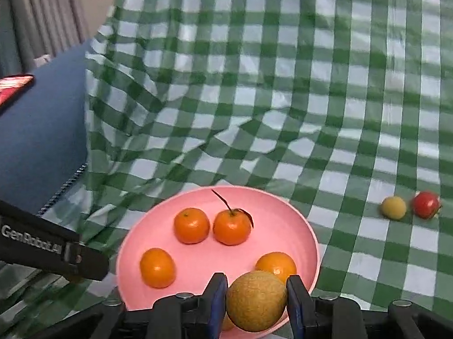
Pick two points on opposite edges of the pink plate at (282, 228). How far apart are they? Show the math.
Physical size ~ 19.9 cm
Edges: (118, 254), (313, 233)
Apparent size = sqrt((313 - 118)**2 + (254 - 233)**2) = 196 px
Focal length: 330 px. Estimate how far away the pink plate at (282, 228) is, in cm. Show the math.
Depth = focal length * physical size / apparent size = 330 * 19.9 / 196 = 33.5 cm
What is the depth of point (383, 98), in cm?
48.7
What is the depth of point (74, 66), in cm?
41.0
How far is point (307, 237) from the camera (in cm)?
32.6
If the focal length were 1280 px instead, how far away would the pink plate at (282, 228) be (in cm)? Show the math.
Depth = focal length * physical size / apparent size = 1280 * 19.9 / 196 = 130.0 cm
